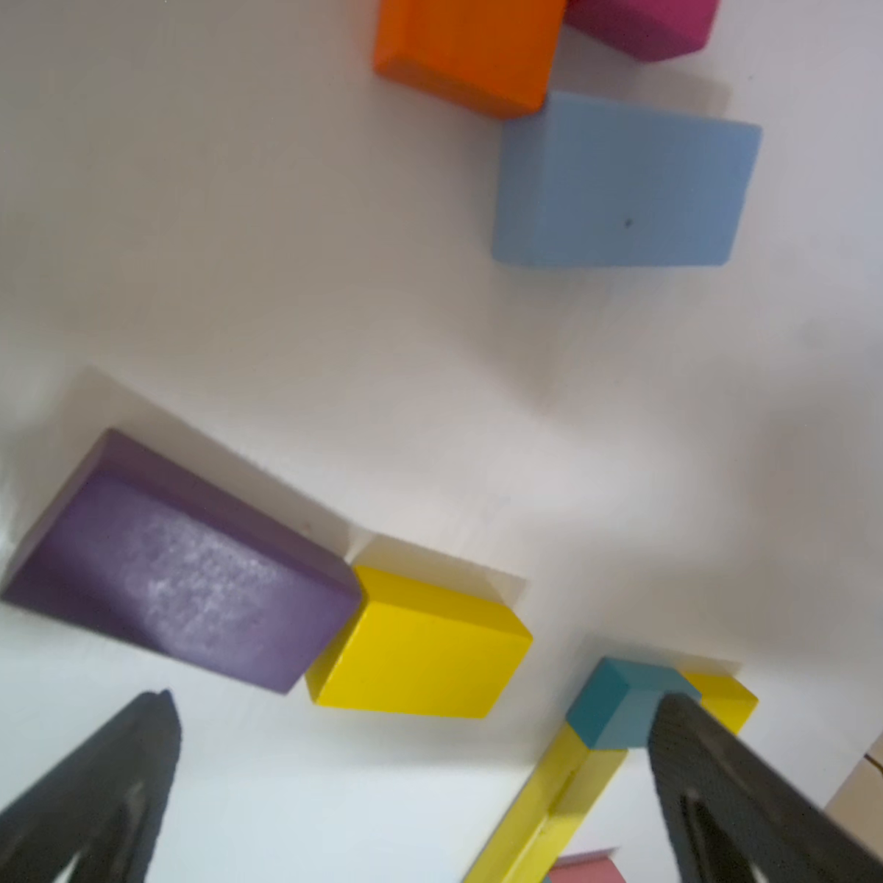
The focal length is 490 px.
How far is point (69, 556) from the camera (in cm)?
8.3
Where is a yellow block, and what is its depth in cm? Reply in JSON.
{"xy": [428, 651], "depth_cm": 12.6}
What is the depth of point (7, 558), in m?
0.09
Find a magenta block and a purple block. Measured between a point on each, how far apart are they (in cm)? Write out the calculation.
Magenta block: pixel (654, 29), depth: about 9.4 cm
Purple block: pixel (149, 559), depth: about 8.9 cm
Gap in the image plane: about 13.3 cm
Depth gap = 9.4 - 8.9 = 0.5 cm
Total distance = sqrt(gap in the image plane^2 + depth gap^2) = sqrt(13.3^2 + 0.5^2) = 13.3 cm
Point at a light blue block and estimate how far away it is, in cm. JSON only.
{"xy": [625, 182], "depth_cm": 10.1}
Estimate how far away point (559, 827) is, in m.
0.20
